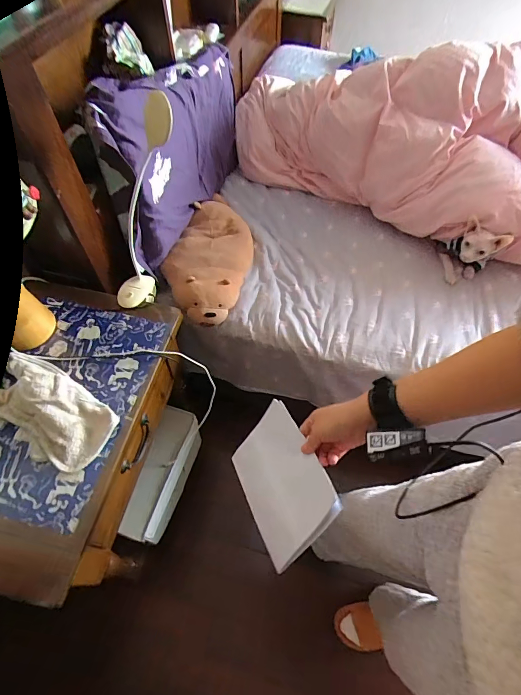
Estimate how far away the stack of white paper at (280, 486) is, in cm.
57.3
